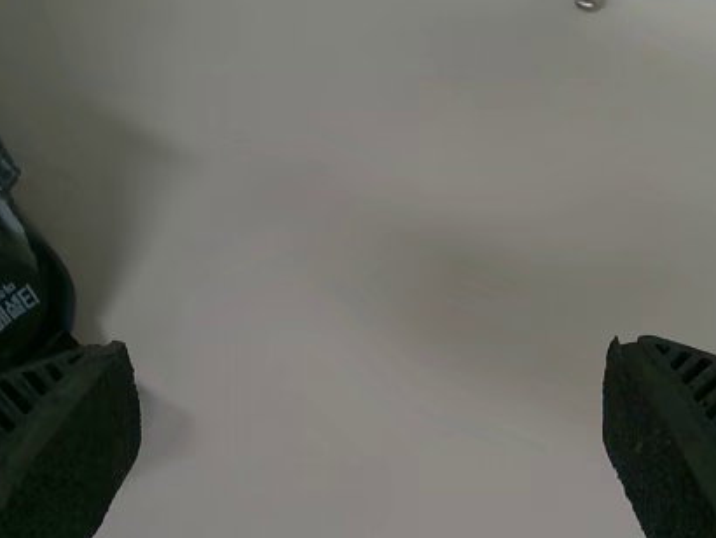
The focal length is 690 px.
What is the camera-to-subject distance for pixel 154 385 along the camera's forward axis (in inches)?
11.41

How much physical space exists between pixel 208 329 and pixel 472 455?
0.405ft

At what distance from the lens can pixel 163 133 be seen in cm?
34.9

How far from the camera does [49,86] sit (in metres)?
0.385

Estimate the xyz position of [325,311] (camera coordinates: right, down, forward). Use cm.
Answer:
(-1.3, 1.8, 28.3)

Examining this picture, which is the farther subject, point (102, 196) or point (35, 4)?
point (35, 4)

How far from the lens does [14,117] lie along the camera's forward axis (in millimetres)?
381

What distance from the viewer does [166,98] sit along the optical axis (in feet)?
1.177

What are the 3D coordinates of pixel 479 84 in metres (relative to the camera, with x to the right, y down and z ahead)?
(0.055, -0.083, 0.312)

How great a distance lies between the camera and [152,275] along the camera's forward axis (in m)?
0.314

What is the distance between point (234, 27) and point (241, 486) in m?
0.234

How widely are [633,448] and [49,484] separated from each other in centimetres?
8.1

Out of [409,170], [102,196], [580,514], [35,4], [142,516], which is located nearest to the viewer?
[580,514]

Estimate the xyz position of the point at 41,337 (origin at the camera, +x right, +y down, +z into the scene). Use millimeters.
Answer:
(-130, 29, 293)

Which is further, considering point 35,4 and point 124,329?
point 35,4

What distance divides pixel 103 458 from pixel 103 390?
0.033ft

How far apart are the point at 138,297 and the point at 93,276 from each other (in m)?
0.028

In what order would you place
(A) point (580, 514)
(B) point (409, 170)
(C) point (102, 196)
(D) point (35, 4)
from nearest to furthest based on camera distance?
1. (A) point (580, 514)
2. (B) point (409, 170)
3. (C) point (102, 196)
4. (D) point (35, 4)

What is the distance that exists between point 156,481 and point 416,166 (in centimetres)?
16.8

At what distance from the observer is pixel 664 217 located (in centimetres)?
26.2

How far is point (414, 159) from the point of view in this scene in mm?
304

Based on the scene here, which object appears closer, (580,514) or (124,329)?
(580,514)

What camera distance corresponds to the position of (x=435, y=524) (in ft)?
0.772
